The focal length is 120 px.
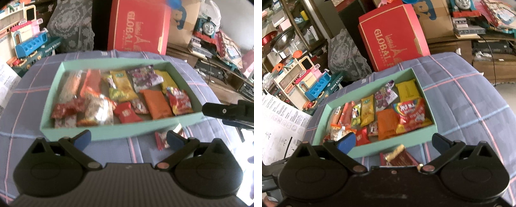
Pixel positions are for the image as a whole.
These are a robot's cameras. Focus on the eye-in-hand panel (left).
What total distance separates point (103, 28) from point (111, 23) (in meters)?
0.221

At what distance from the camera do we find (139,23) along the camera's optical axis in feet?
1.770

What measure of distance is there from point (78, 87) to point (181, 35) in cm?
72.8

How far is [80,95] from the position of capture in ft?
0.943

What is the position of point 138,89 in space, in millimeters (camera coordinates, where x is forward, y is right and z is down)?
(336, 28, -36)

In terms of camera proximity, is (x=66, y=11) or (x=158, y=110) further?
(x=66, y=11)

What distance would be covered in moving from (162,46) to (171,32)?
15.7 cm

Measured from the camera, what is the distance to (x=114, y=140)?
0.786ft

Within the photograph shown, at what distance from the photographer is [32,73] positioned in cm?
35.3

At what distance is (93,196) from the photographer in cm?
3.7

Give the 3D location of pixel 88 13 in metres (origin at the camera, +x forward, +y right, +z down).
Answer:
(0.702, -0.312, -0.703)

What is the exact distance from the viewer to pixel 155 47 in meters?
0.612

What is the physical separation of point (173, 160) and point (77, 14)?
1.094 metres

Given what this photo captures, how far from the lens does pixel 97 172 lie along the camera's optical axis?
0.172 ft

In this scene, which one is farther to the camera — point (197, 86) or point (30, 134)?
point (197, 86)

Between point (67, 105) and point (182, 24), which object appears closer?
point (67, 105)

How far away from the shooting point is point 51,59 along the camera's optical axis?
43.2cm
